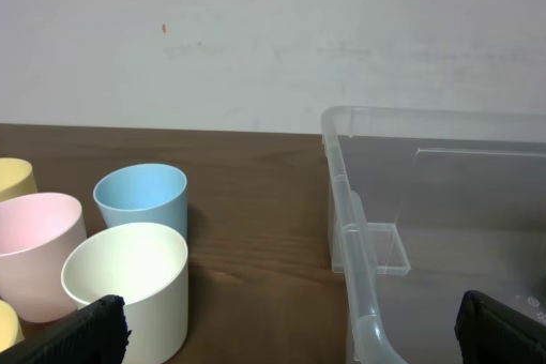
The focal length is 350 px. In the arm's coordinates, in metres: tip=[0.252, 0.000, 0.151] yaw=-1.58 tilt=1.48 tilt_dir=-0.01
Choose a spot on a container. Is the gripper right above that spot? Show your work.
Container: at (455, 181)
Going straight down, the gripper lands: below the picture
Gap right in the picture ≈ 0.179 m
Gap up in the picture ≈ 0.246 m
Picture right, in the arm's axes = (cos(yaw), sin(yaw)) = (cos(-1.58), sin(-1.58)) = (-0.009, -1.000)
Picture up, in the arm's axes = (-sin(yaw), cos(yaw)) = (1.000, -0.009)
Move = gap right * picture right + gap up * picture up = 0.179 * (-0.009, -1.000) + 0.246 * (1.000, -0.009) = (0.244, -0.181) m
New position = tip + move = (0.252, 0.000) + (0.244, -0.181) = (0.496, -0.181) m
Length of the move = sqrt(0.244^2 + (-0.181)^2) = 0.304 m
Lined up (within 0.02 m)? 0.304 >= 0.02, so no
